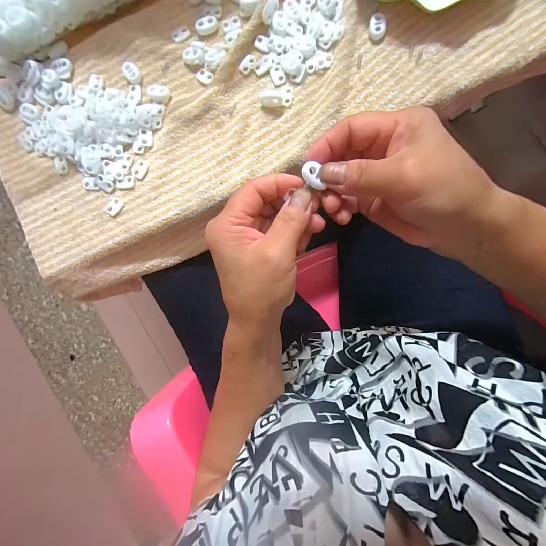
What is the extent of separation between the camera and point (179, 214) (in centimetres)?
27.5

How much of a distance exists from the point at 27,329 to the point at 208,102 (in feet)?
3.212

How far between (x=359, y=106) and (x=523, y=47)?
0.157 meters

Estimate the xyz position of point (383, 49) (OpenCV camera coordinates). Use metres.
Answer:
(0.106, -0.215, 0.260)

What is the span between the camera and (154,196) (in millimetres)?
277

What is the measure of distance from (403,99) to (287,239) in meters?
0.201

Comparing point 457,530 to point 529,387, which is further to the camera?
point 529,387

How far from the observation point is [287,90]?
26.5 cm

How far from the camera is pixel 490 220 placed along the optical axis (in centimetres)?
16.1

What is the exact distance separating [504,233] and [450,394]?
0.106 meters

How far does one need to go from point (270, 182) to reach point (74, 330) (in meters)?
0.920

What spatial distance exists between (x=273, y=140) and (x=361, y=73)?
10.6 cm

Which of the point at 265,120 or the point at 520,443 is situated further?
the point at 265,120

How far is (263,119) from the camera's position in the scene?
0.268 metres

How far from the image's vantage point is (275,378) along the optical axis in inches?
9.79

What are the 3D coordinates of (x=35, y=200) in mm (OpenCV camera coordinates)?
(-254, -78, 289)

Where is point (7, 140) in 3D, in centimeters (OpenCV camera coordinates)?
(-28.6, -14.3, 29.1)

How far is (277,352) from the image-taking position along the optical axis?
0.788ft

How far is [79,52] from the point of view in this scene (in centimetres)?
28.7

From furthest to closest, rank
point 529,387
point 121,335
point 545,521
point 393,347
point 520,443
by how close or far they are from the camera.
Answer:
point 121,335, point 393,347, point 529,387, point 520,443, point 545,521

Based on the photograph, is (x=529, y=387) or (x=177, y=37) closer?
(x=529, y=387)

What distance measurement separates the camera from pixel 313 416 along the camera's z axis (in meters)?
0.207

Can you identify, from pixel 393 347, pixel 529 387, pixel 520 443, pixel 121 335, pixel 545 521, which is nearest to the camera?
pixel 545 521
